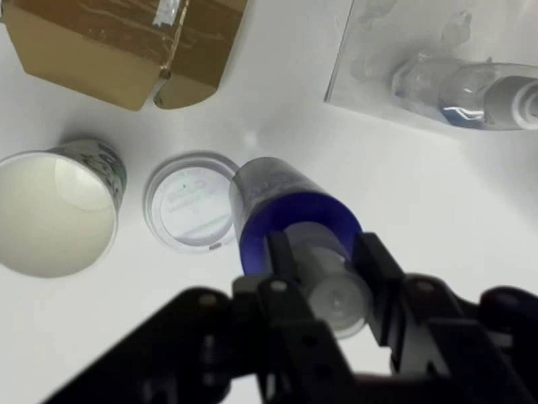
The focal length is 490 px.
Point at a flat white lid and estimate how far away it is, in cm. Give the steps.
Position in the image: (194, 202)
Opposite edges: (188, 250), (191, 153)
Apparent size = √((191 − 188)² + (250 − 153)²) = 97 px
Real size ≈ 8.3 cm
Depth = focal length × real size / apparent size = 490 × 8.3 / 97 = 41.9 cm
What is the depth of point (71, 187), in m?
0.400
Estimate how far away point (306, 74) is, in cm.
38.5
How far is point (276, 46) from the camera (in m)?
0.378
